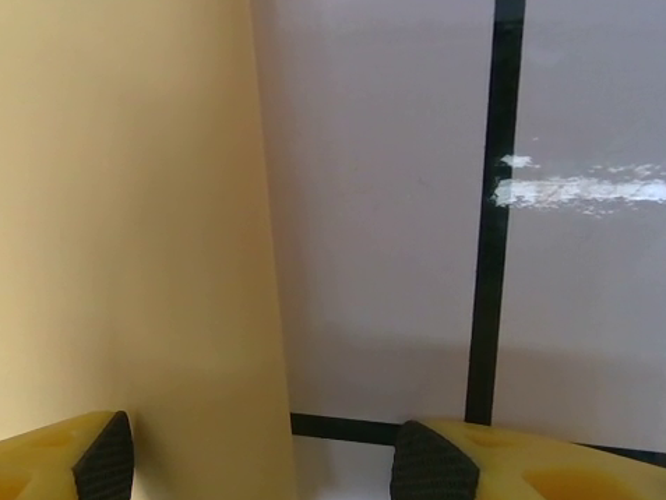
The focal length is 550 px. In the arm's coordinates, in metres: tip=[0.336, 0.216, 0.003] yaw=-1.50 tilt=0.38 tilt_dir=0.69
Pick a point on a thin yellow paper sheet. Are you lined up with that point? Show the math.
Thin yellow paper sheet: at (38, 115)
Spot straight below the gripper: (271, 437)
Error right in the picture ~ -0.034 m
Error up in the picture ~ 0.055 m
Picture right, in the arm's axes = (cos(yaw), sin(yaw)) = (cos(-1.50), sin(-1.50)) = (0.071, -0.997)
Picture up, in the arm's axes = (-sin(yaw), cos(yaw)) = (0.997, 0.071)
Move = error right * picture right + error up * picture up = -0.034 * (0.071, -0.997) + 0.055 * (0.997, 0.071) = (0.052, 0.038) m
Goal = tip + move = (0.336, 0.216) + (0.052, 0.038) = (0.388, 0.254) m
Distance to move = sqrt(0.052**2 + 0.038**2) = 0.064 m
Lined up (within 0.02 m)? 0.064 >= 0.02, so no
